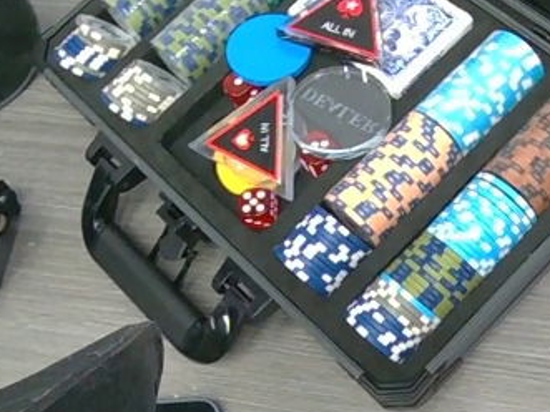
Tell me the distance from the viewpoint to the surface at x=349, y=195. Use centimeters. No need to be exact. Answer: Maybe 37 centimeters.
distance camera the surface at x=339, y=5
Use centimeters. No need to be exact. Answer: Its depth is about 42 centimeters.
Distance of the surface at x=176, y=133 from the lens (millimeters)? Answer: I'd estimate 446 millimeters.
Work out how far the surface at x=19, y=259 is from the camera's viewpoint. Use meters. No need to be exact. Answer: Its depth is about 0.49 meters.
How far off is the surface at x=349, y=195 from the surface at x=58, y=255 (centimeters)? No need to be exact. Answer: Best guess: 21 centimeters.
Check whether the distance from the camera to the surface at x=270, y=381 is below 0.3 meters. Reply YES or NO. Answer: NO
